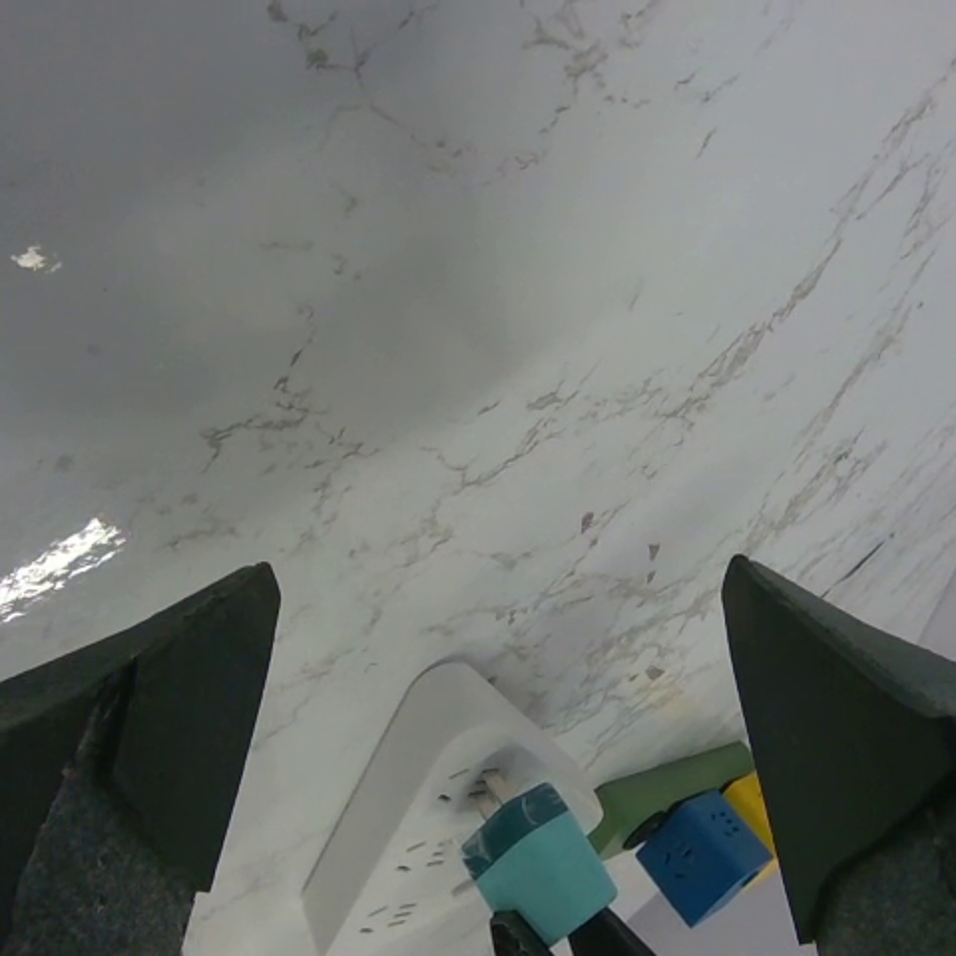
**To start with the leftmost of the two items in the image, which should the arm pick up, the white power strip or the blue block at (x=704, y=855)?**
The white power strip

**Which direction should a lid resting on the white power strip be shifted in the image to cover the blue block at (x=704, y=855) instead, right or left?**
Right

**Under the convention that brightness falls off with distance from the lens in a depth image, which object shows up more dimly, the blue block at (x=704, y=855) or the white power strip?**
The blue block

